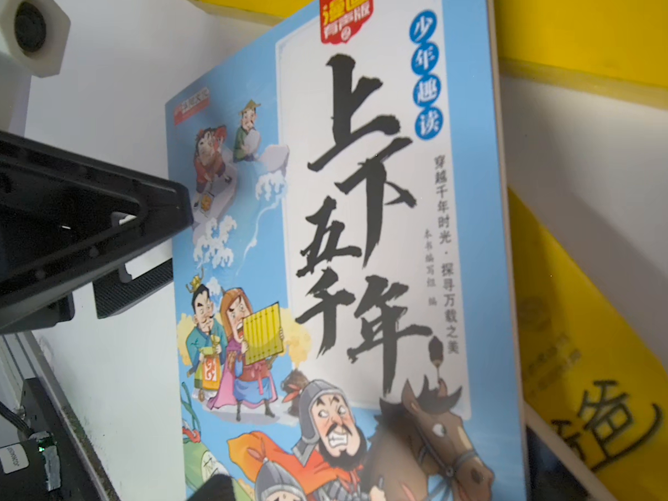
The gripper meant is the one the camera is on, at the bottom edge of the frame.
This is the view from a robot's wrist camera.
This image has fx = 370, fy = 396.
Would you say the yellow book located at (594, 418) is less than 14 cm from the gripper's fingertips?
yep
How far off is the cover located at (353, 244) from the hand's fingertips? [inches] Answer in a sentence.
The distance from the fingertips to the cover located at (353, 244) is 3 in.
